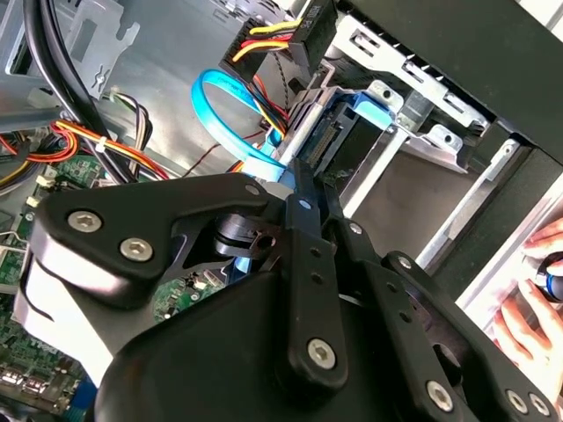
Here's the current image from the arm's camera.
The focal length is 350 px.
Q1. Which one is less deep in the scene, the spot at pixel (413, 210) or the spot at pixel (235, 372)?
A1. spot at pixel (235, 372)

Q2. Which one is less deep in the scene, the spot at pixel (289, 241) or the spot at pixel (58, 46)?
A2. spot at pixel (289, 241)

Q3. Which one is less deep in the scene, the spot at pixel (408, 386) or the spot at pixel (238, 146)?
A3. spot at pixel (408, 386)

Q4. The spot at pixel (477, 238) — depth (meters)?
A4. 0.156

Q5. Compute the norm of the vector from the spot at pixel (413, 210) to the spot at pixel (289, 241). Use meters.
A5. 0.156

